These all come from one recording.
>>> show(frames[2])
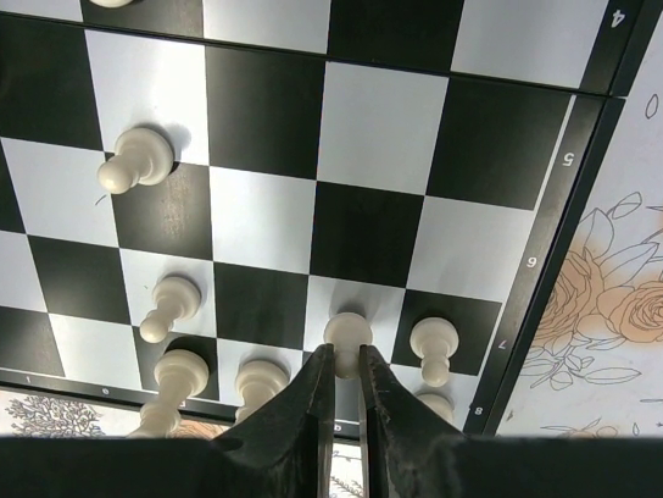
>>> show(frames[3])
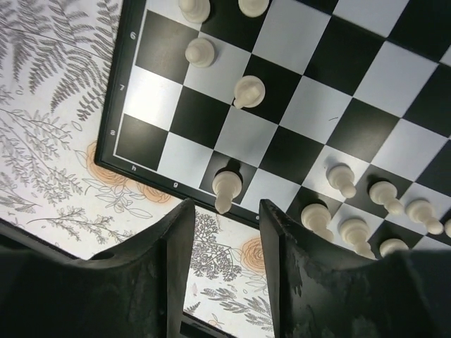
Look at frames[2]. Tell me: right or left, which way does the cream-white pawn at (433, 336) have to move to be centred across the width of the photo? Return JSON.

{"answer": "left"}

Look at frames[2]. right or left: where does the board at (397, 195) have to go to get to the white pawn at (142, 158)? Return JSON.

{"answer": "left"}

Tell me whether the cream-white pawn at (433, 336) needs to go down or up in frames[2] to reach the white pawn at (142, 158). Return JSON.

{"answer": "up"}

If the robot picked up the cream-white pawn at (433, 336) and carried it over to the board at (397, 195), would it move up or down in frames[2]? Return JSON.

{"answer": "up"}

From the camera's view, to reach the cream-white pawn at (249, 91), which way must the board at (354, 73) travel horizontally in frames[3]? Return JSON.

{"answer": "left"}

